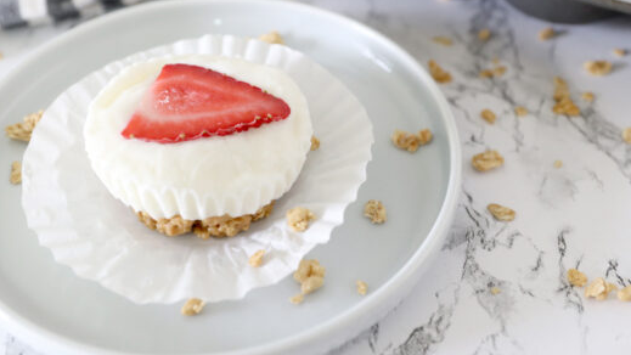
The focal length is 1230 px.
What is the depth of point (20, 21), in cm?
49.0
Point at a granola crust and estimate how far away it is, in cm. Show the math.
Position in the image: (204, 224)
Opposite edges: (146, 226), (269, 214)
Size in pixels = √((269 - 146)² + (226 - 214)²) = 124 px
Actual size ≈ 3.9 cm
Distance from the camera = focal length · actual size / size in pixels = 1230 · 3.9 / 124 = 38.7 cm
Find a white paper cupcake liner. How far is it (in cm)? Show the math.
Position in the image: (190, 257)
Opposite edges: (29, 225), (370, 155)
Size in pixels = √((370 - 29)² + (225 - 155)²) = 348 px
Actual size ≈ 11.0 cm
Distance from the camera = focal length · actual size / size in pixels = 1230 · 11.0 / 348 = 38.9 cm
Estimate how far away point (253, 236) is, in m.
0.39
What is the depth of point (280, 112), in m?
0.39
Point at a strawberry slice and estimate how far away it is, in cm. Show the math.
Position in the image: (201, 106)
Opposite edges: (135, 111), (283, 101)
Size in pixels = √((283 - 135)² + (111 - 101)²) = 148 px
Actual size ≈ 4.7 cm
Distance from the camera = focal length · actual size / size in pixels = 1230 · 4.7 / 148 = 39.1 cm
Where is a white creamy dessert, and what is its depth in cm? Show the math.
Position in the image: (196, 159)
Opposite edges: (86, 147), (308, 147)
Size in pixels = 308 - 86 = 222 px
Actual size ≈ 6.9 cm
Distance from the camera = focal length · actual size / size in pixels = 1230 · 6.9 / 222 = 38.2 cm
